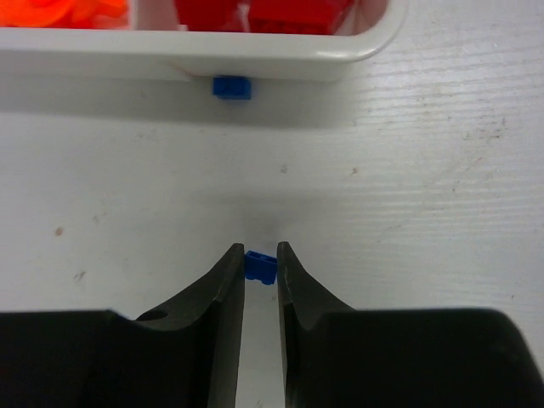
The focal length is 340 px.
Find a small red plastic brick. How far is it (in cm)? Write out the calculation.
Location: (321, 17)
Edges: (248, 17), (344, 17)
Span in the image = 344 - 248 = 96 px
Real span ≈ 3.8 cm
Distance = focal length × real span / span in the image = 340 × 3.8 / 96 = 13.5 cm
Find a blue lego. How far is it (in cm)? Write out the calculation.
Location: (261, 267)
Edges: (256, 279), (264, 254)
Span in the image = √((264 - 256)² + (279 - 254)²) = 26 px
Real span ≈ 1.1 cm
Distance = focal length × real span / span in the image = 340 × 1.1 / 26 = 14.4 cm
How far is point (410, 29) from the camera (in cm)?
14.3
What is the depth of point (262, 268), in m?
0.147
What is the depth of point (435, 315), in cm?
3.3
